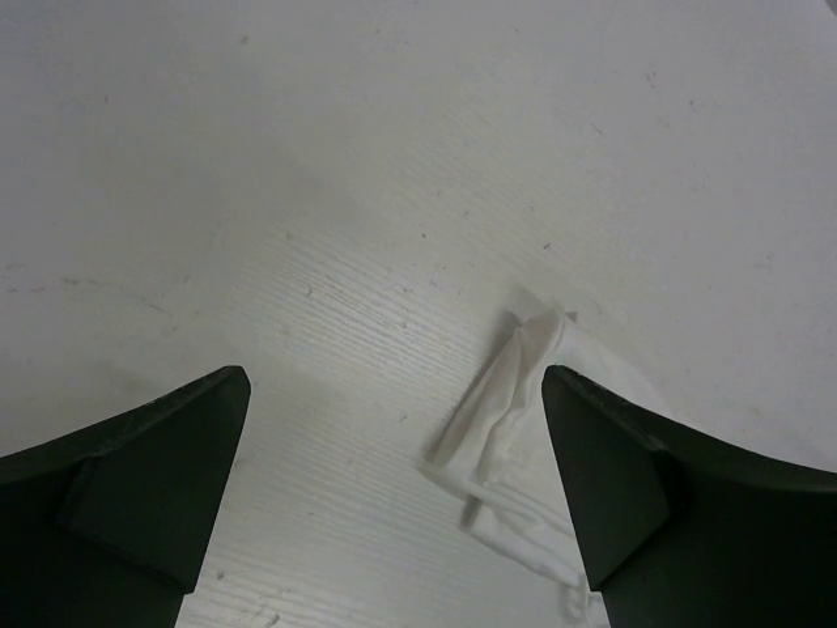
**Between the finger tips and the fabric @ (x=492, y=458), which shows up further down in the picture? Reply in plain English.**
In the picture, the fabric @ (x=492, y=458) appears further down.

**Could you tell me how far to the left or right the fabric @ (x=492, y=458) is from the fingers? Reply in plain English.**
It's 4.6 cm to the right.

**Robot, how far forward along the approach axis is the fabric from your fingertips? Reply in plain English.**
The fabric: 2.7 cm.

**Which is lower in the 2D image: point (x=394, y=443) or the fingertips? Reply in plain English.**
In the 2D image, point (x=394, y=443) appears lower than the fingertips.

